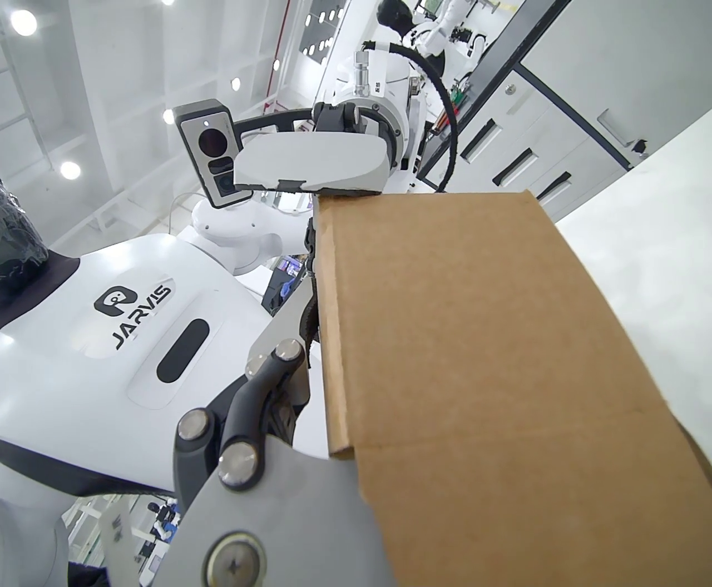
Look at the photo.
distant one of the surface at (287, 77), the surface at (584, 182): The surface at (287, 77).
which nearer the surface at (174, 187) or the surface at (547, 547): The surface at (547, 547).
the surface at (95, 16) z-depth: 2.7 m.
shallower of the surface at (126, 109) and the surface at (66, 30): The surface at (66, 30).
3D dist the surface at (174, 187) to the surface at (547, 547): 6.1 m.
